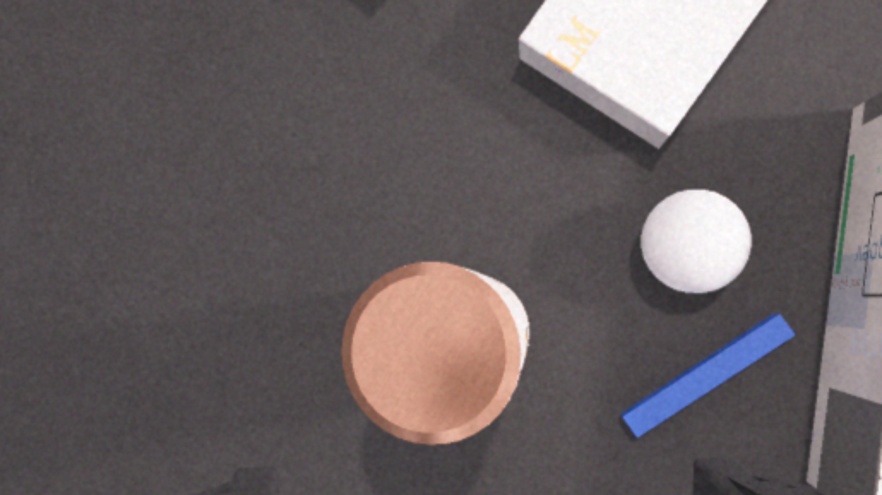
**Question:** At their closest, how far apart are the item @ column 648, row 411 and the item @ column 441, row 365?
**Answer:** About 4.8 cm.

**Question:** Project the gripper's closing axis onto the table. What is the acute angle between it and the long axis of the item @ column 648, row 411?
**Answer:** About 33 deg.

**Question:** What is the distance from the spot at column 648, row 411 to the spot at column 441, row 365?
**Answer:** About 14.7 cm.

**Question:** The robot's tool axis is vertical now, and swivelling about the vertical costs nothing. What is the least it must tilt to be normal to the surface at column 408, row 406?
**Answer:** About 0 deg.

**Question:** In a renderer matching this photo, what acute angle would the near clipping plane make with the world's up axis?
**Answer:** About 82 deg.

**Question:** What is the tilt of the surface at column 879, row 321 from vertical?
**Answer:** About 0 deg.

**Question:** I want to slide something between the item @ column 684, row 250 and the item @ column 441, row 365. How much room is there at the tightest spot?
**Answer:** About 5.5 cm.

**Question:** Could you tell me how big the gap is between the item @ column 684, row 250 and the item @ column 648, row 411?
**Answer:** About 2.5 cm.

